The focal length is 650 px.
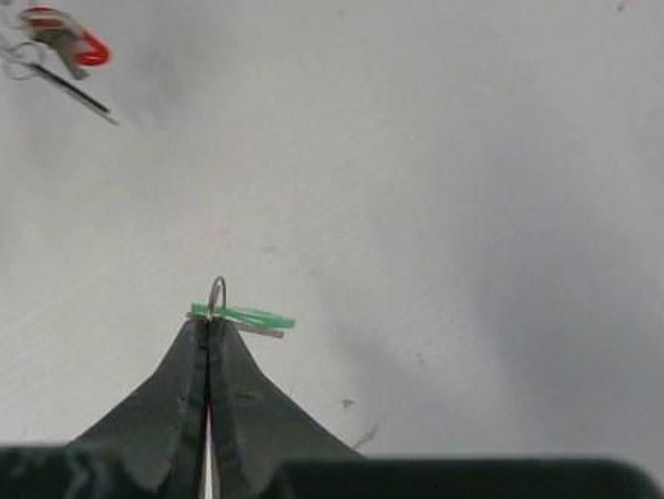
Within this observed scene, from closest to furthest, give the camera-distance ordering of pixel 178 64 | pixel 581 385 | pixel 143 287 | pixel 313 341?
1. pixel 581 385
2. pixel 313 341
3. pixel 143 287
4. pixel 178 64

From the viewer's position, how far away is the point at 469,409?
276mm

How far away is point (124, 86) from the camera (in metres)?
0.343

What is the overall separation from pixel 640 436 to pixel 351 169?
0.510ft

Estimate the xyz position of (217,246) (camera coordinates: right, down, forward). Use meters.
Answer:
(-0.056, -0.002, 0.313)

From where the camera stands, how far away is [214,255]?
31.2 centimetres

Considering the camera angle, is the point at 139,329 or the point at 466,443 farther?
the point at 139,329

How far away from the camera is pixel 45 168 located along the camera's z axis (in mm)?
344

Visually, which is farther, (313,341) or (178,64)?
(178,64)

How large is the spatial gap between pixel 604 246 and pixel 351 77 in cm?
13.2

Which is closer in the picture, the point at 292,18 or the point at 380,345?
the point at 380,345

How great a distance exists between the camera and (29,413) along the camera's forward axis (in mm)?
316

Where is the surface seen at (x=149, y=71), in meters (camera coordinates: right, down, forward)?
(-0.099, -0.097, 0.342)

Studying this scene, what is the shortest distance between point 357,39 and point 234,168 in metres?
0.085

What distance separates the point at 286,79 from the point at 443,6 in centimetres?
7.8

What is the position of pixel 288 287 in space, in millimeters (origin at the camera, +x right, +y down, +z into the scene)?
(-21, 17, 302)

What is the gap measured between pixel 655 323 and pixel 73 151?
0.285 m

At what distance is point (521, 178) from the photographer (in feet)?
0.954

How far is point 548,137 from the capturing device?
29.2 centimetres

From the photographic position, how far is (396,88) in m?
0.310

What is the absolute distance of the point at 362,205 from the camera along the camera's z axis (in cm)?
30.2

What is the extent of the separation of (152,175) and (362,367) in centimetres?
14.4

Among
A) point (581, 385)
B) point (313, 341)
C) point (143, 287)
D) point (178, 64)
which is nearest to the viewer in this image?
point (581, 385)
